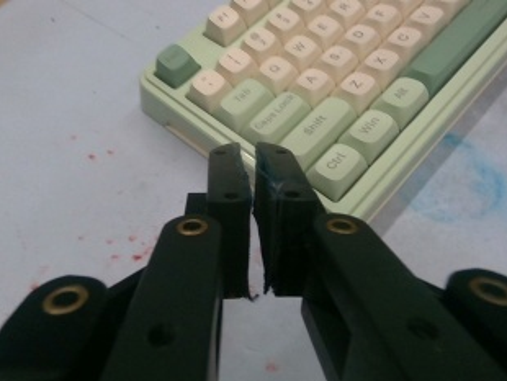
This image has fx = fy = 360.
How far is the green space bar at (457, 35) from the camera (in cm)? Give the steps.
True size ≈ 1.7 cm
Opposite edges: (448, 26), (473, 50)
Apparent size = sqrt((473 - 448)^2 + (50 - 26)^2) = 35 px
Distance from the camera = focal length * true size / apparent size = 360 * 1.7 / 35 = 17.5 cm
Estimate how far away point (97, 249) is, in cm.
18.2
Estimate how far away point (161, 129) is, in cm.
21.5
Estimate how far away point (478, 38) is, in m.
0.17
